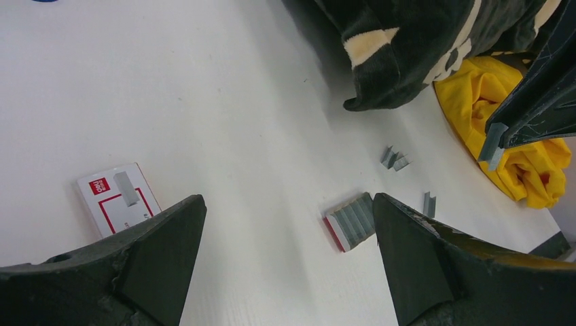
### Camera distance of the spot at (306,274)? Roughly is fine.
26 cm.

### how far away is the spot at (473,130) from the camera in this shot
Roughly is fine.
49 cm.

### how far the spot at (543,62) from the spot at (492,291)
Roughly is fine.
21 cm.

### Camera distance of the spot at (492,291)? Roughly is fine.
6 cm.

